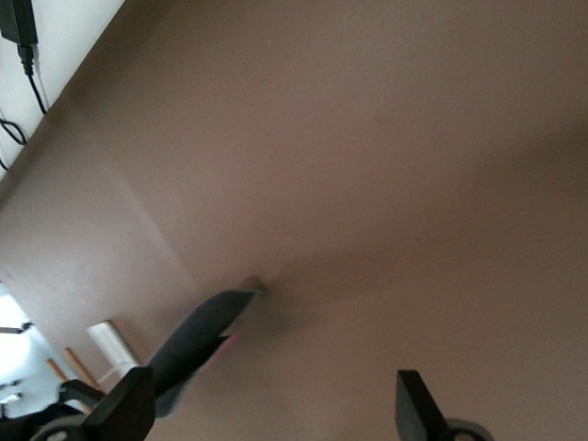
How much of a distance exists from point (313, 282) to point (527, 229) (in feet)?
0.985

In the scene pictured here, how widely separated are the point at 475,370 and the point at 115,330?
0.834 meters

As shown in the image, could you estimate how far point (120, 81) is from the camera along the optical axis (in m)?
0.635

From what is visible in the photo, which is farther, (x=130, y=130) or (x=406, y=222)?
(x=130, y=130)

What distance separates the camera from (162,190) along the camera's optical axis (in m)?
0.697

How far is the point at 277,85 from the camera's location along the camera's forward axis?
1.660 feet

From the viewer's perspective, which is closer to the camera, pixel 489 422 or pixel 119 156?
pixel 489 422

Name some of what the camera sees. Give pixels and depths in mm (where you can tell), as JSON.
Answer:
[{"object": "rack", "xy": [110, 348], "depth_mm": 1058}, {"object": "towel", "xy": [199, 338]}]

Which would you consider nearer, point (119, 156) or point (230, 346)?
point (119, 156)

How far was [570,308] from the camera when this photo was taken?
0.442 m

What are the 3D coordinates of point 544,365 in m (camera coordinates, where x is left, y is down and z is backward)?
(-0.305, 0.177, -0.486)

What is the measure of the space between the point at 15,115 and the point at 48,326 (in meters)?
0.682

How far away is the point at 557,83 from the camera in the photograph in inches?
14.33

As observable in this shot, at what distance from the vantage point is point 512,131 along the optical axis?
39.8 cm

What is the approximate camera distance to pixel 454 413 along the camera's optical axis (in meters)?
0.588

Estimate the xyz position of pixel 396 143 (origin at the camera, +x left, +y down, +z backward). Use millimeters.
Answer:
(-116, -87, -462)

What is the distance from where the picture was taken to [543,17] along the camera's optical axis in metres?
0.350

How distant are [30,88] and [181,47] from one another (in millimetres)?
386
